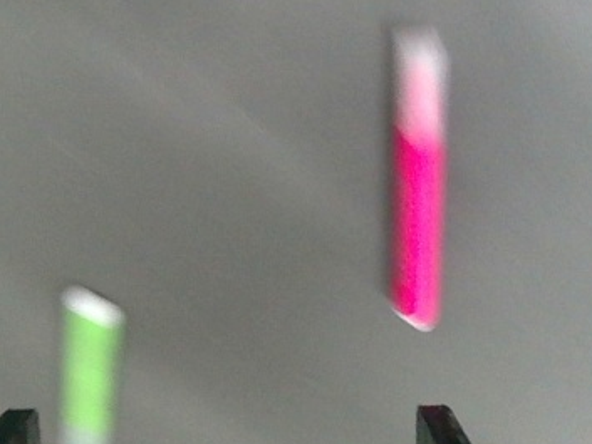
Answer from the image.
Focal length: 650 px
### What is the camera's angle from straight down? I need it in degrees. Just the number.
35

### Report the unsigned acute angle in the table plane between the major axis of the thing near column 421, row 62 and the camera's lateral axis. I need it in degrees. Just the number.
86

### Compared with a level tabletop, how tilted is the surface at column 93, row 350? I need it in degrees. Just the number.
4

